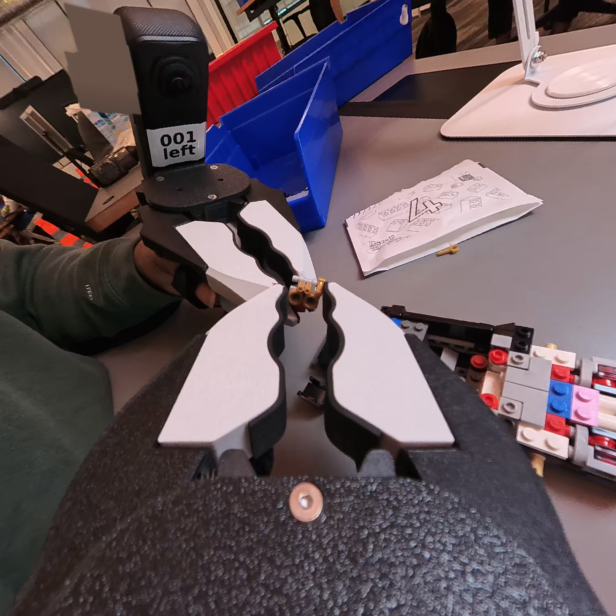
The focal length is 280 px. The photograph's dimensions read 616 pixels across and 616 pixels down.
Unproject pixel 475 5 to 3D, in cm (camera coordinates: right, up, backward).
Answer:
(177.1, 320.9, -296.4)

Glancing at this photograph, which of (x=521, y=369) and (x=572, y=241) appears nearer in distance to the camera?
(x=521, y=369)

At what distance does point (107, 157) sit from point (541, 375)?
1094 mm

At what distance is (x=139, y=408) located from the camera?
0.07 metres

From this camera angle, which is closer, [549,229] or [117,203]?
[549,229]

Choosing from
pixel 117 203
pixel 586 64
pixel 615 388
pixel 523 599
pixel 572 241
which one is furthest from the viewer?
pixel 117 203

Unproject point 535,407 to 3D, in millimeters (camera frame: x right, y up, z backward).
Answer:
(98, -43, -122)

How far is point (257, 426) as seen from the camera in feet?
0.22

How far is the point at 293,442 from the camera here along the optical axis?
18.3cm

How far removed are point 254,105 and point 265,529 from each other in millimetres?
577

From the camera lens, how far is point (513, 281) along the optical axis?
7.38 inches

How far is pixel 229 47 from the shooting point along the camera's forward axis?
484.4 centimetres

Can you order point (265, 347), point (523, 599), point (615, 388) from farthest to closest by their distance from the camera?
point (615, 388), point (265, 347), point (523, 599)

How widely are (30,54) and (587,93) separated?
23.945 ft

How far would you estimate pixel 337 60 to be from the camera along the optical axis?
20.46 inches

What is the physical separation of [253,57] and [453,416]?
35.54 inches

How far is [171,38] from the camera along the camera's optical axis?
0.450ft

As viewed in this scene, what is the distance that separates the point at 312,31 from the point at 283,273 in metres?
4.89

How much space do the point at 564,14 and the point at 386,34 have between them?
1.94 m

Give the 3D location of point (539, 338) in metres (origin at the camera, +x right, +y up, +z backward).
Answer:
(0.131, -0.018, -0.160)

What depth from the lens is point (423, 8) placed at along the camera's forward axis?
12.264ft

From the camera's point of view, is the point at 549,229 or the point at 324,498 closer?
the point at 324,498

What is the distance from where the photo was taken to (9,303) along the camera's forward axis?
0.950ft
